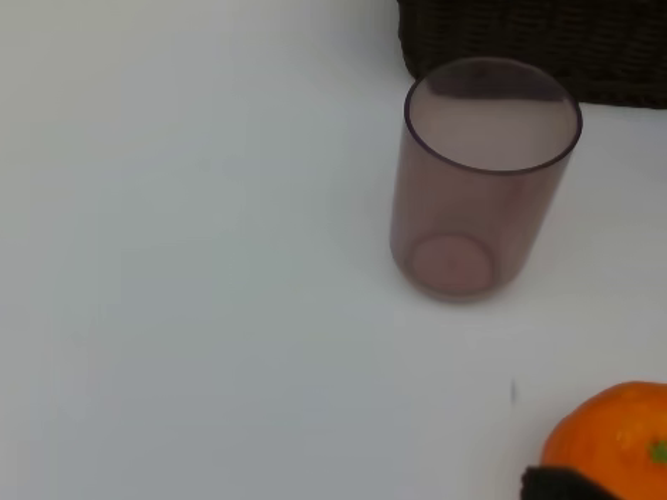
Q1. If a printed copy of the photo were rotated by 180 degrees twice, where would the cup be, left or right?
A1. Right

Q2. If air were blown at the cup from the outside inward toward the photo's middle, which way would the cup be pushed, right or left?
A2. Left

